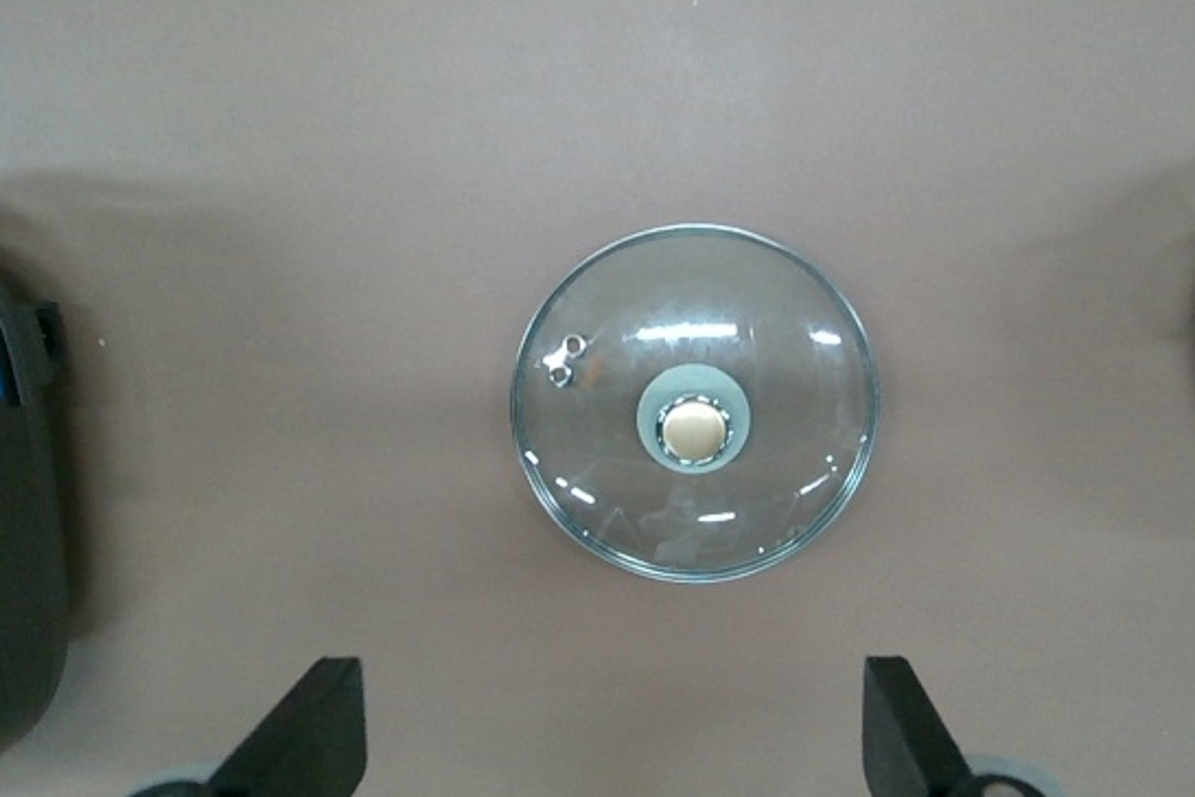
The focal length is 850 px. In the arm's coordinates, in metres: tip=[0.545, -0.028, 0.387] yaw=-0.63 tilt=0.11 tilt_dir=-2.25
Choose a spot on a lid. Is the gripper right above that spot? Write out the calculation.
Lid: pixel (694, 379)
Spot straight below the gripper: (657, 332)
Offset right in the picture ≈ 0.023 m
Offset up in the picture ≈ -0.023 m
Picture right, in the arm's axes = (cos(yaw), sin(yaw)) = (cos(-0.63), sin(-0.63)) = (0.808, -0.589)
Picture up, in the arm's axes = (-sin(yaw), cos(yaw)) = (0.589, 0.808)
Move = offset right * picture right + offset up * picture up = 0.023 * (0.808, -0.589) + (-0.023) * (0.589, 0.808) = (0.005, -0.032) m
Goal = tip + move = (0.545, -0.028) + (0.005, -0.032) = (0.550, -0.060) m
Length of the move = sqrt(0.005^2 + (-0.032)^2) = 0.032 m
Lined up (within 0.02 m)? 0.032 >= 0.02, so no
